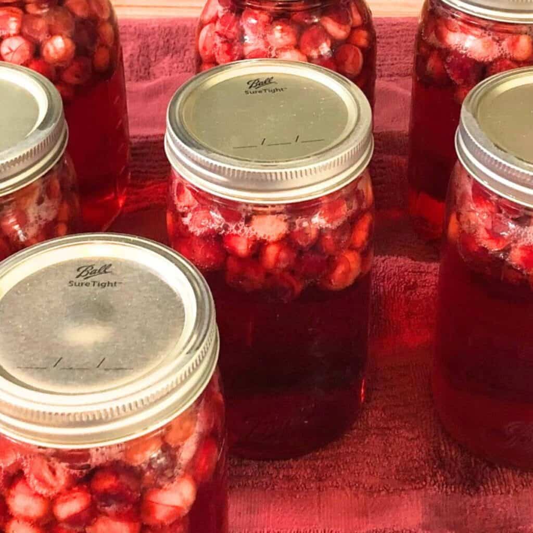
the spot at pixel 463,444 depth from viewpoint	64 cm
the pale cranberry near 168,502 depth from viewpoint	51 cm
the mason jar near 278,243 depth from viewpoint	58 cm
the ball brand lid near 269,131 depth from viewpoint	59 cm
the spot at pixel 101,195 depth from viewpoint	75 cm
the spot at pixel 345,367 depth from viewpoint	64 cm
